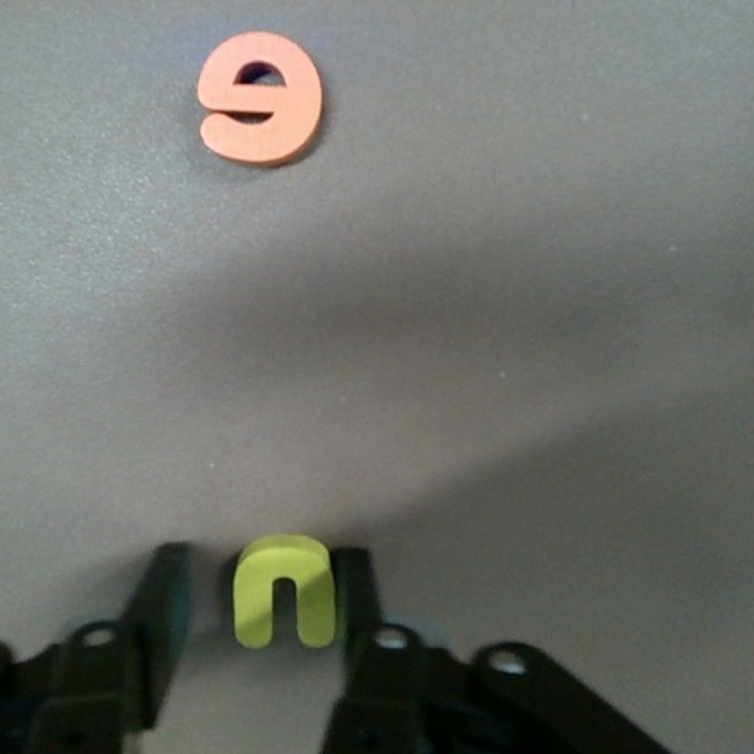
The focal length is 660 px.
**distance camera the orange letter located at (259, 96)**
Close to 135 millimetres.

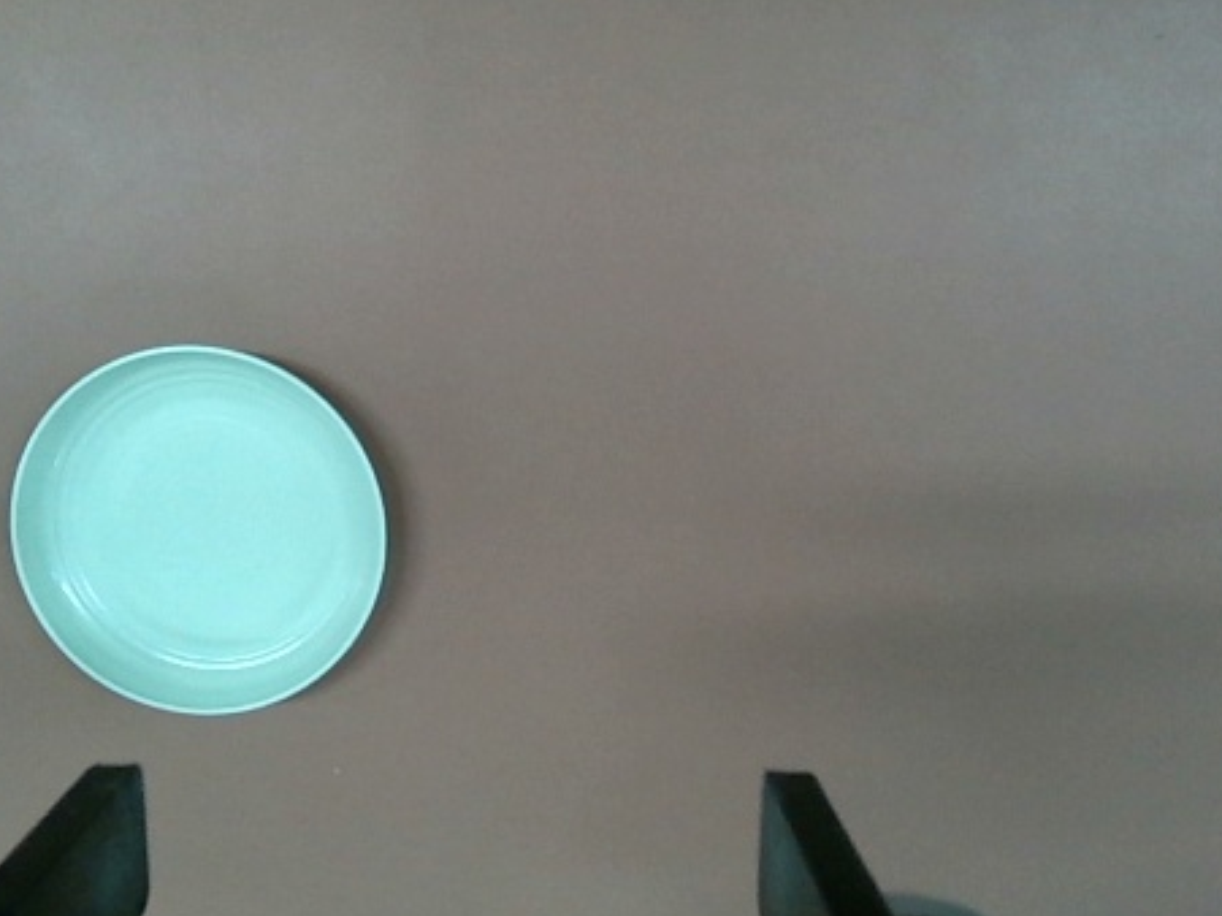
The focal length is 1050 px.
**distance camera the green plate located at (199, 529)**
Close to 570 millimetres.

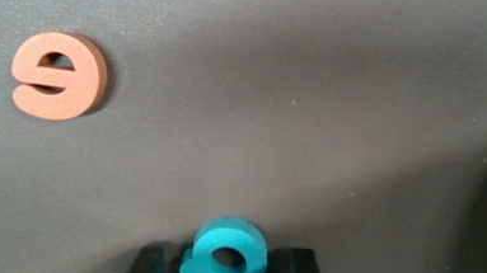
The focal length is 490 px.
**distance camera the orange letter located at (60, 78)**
Close to 141 millimetres.

